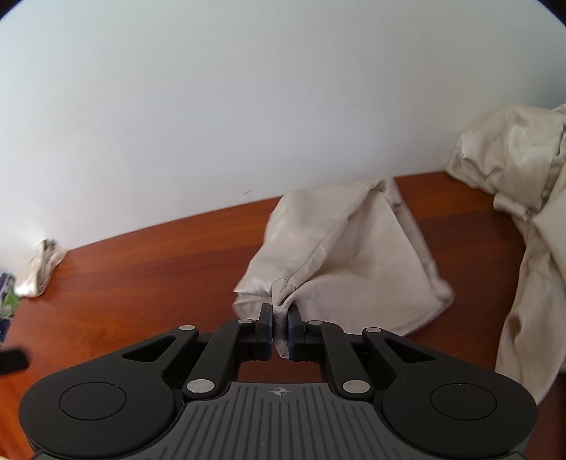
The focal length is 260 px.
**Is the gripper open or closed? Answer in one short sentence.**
The gripper looks almost closed, with only a narrow gap between its fingers.

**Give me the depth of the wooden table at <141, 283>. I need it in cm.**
roughly 43.3 cm

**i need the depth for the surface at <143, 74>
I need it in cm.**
roughly 29.8 cm

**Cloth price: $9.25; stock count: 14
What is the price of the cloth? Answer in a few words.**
$9.25

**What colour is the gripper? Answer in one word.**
Black

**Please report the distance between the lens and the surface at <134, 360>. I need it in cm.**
roughly 6.7 cm

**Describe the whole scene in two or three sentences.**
A black gripper reaches in from the bottom of the view over a reddish-brown wooden surface. A crumpled, pale piece of cloth lies in front of it, and more pale fabric is bunched at the right edge. A plain, light wall fills the background.

